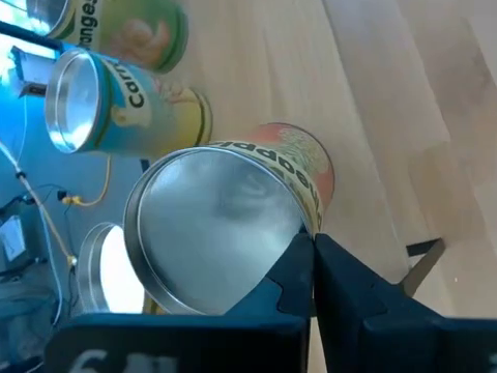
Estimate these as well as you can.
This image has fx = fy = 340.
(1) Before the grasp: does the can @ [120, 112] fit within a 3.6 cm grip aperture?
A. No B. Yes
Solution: A.
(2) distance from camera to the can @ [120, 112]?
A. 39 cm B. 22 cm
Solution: B.
